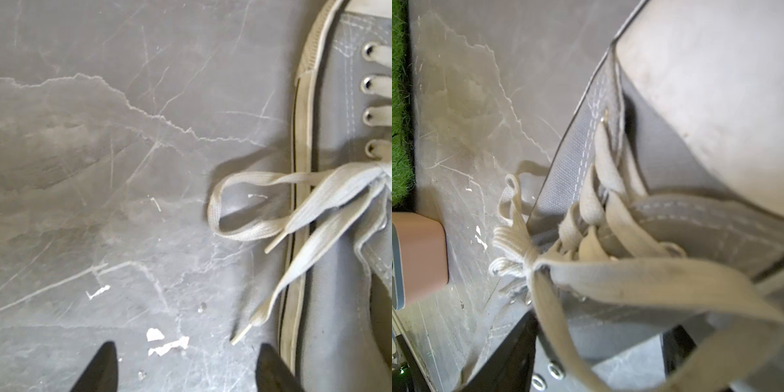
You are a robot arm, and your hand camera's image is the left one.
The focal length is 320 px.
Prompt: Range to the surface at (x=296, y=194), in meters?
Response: 0.193 meters

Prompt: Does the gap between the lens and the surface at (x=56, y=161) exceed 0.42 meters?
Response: nope

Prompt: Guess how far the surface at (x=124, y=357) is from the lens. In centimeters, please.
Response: 18.1 centimeters

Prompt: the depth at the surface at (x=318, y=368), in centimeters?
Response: 18.7 centimeters

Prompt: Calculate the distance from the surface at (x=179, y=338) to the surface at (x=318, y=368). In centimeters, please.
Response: 8.0 centimeters

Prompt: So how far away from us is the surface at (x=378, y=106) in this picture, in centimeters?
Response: 19.0 centimeters

